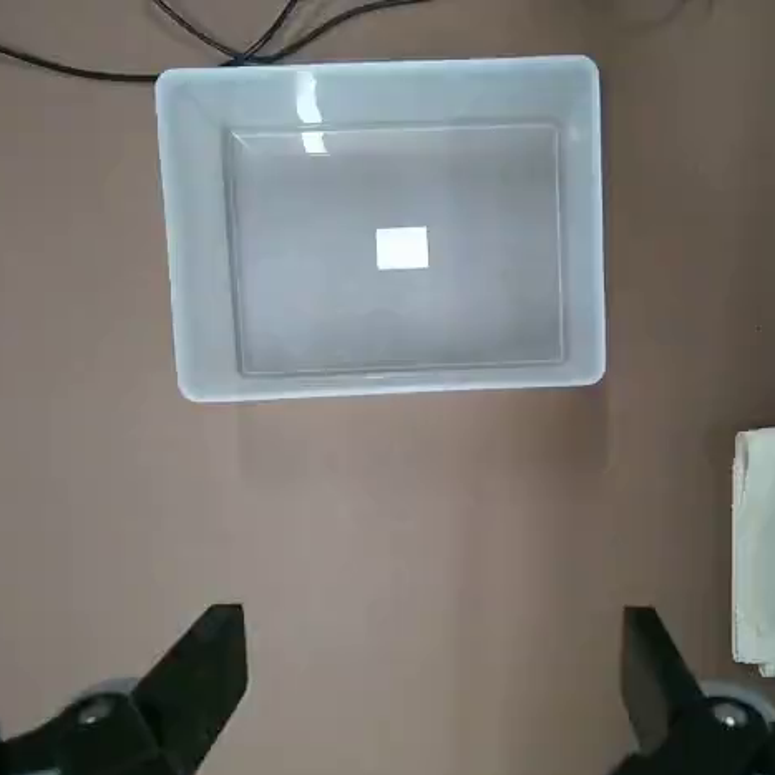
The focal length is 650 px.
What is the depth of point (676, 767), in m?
0.079
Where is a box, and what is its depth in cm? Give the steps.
Pixel: (586, 234)
Endpoints: (166, 237), (603, 221)
Size in pixels = √((603 − 166)² + (237 − 221)²) = 437 px
Physical size ≈ 32.9 cm
Distance from the camera = focal length × physical size ÷ size in pixels = 650 × 32.9 ÷ 437 = 48.9 cm
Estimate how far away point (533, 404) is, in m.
0.589
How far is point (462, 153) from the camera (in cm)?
56.9
